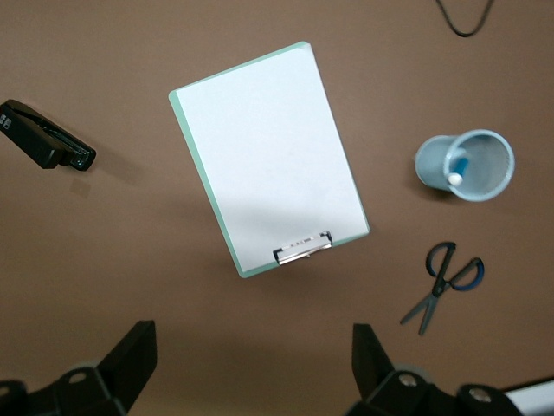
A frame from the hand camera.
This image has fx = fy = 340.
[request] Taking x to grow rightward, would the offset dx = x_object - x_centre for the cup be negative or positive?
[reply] positive
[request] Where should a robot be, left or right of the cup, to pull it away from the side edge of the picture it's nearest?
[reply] left
